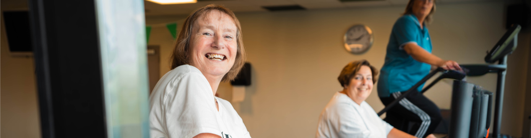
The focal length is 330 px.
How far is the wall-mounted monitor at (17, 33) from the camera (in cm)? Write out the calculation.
Edge pixels: (15, 10), (20, 56)
Actual size ≈ 21.3 cm
Size in the image = √((20 − 15)² + (56 − 10)²) = 46 px
Distance from the camera = focal length × actual size ÷ size in the image = 330 × 21.3 ÷ 46 = 152.8 cm
